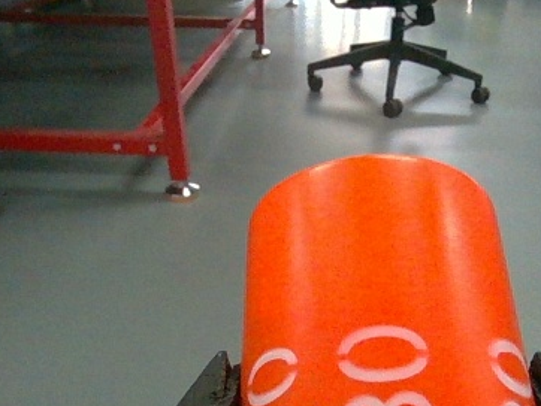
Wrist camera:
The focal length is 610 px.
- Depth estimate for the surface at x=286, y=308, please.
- The surface at x=286, y=308 sits about 8.3 centimeters away.
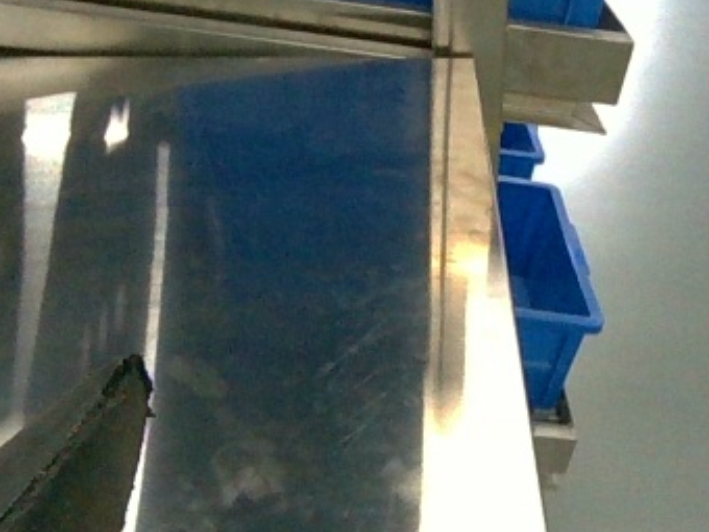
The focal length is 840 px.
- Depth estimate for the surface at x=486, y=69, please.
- The surface at x=486, y=69 sits about 73.8 centimeters away.
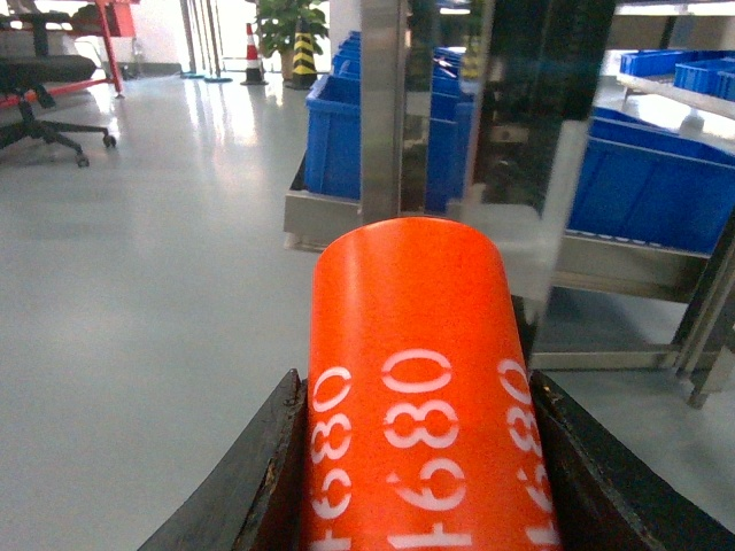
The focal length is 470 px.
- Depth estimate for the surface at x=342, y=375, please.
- The surface at x=342, y=375 sits about 7.9 centimeters away.
